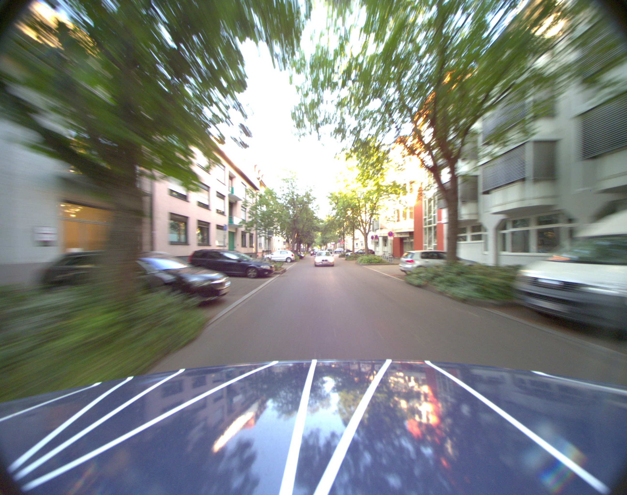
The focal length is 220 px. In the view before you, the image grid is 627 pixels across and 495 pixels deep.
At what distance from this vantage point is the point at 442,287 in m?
7.71

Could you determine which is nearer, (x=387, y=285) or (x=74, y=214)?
(x=387, y=285)

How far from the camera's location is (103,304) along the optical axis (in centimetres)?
289

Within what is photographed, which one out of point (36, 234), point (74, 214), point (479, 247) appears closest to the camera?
point (36, 234)

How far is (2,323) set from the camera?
126 inches

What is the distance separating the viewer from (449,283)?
24.2ft

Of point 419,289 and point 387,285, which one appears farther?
point 387,285

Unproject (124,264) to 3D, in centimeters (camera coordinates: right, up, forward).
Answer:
(-266, -21, 308)

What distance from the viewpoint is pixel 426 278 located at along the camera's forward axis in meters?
8.91

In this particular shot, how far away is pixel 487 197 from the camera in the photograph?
14.0 meters

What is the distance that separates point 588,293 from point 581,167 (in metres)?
9.32

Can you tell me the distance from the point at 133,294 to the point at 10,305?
8.23 ft

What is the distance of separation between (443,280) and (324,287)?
15.2 ft

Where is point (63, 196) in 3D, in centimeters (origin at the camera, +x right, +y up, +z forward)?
(-893, 188, 783)

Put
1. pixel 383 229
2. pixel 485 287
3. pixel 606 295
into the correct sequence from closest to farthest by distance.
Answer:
pixel 606 295 < pixel 485 287 < pixel 383 229

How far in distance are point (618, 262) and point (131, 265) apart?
9363 mm

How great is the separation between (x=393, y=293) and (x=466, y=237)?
13604mm

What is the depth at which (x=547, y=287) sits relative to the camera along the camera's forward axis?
4.23 m

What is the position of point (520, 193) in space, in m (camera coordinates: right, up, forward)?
(9.79, 2.67, 10.49)

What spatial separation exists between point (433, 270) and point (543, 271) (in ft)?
18.7

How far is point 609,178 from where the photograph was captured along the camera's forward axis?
288 inches

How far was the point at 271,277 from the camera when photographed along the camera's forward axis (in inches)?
532

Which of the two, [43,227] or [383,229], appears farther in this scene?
[383,229]
